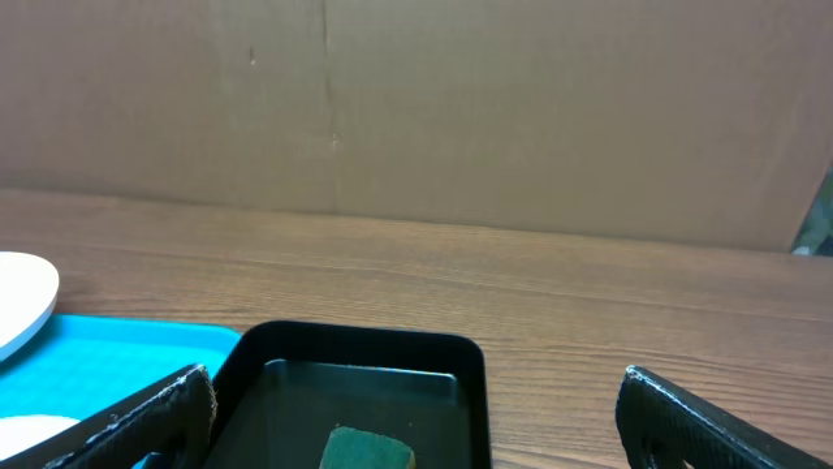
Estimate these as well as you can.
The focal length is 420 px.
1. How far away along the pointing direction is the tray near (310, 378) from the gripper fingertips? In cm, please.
18.6 cm
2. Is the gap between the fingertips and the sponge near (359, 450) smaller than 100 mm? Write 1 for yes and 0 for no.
0
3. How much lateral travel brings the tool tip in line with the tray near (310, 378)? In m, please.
0.083 m to the left
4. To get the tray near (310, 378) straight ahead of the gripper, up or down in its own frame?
down
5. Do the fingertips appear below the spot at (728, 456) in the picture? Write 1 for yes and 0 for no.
0
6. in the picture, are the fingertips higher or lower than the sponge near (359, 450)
higher
